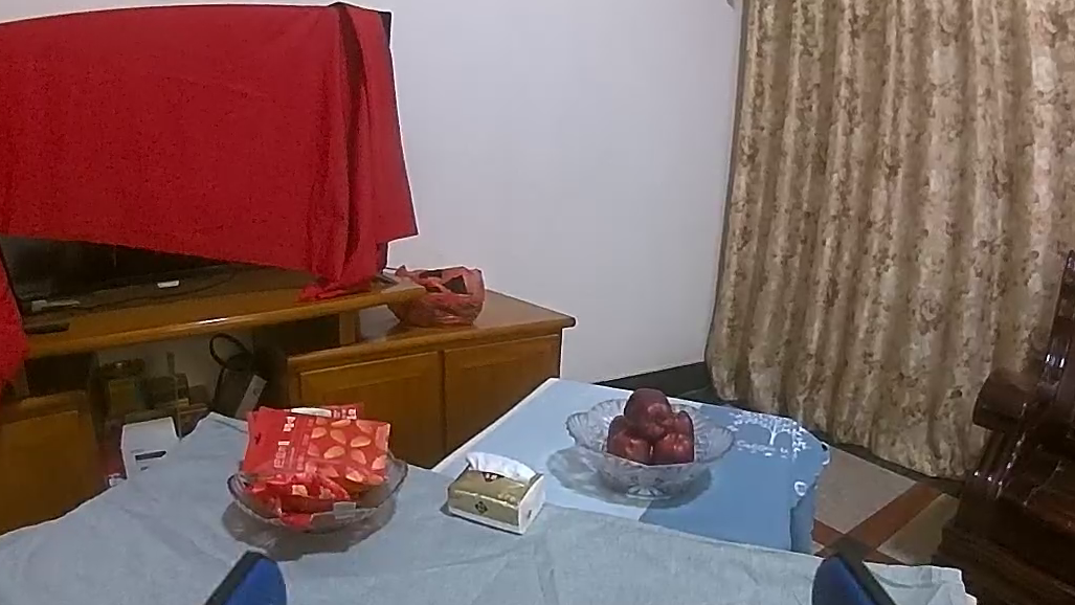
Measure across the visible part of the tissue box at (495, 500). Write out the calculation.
Real size: about 13.6 cm
Opposite edges: (447, 495), (541, 505)
Size in pixels = sqrt((541 - 447)^2 + (505 - 495)^2) = 95 px
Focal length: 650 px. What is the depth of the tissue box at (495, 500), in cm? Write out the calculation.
Distance from the camera = focal length * real size / size in pixels = 650 * 13.6 / 95 = 93.1 cm
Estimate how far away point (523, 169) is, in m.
2.139
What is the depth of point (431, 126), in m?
1.875
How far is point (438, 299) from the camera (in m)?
1.672
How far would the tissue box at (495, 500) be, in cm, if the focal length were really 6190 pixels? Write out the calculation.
Distance from the camera = focal length * real size / size in pixels = 6190 * 13.6 / 95 = 886.1 cm
